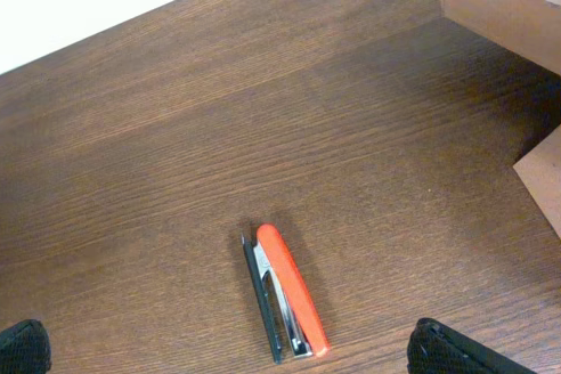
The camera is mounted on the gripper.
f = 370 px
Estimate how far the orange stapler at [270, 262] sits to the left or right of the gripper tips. Right 1.2 inches
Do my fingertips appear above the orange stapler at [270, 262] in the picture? No
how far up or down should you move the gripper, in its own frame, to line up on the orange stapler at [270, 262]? Down 3.5 inches
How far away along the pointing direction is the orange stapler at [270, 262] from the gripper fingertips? 6.4 inches
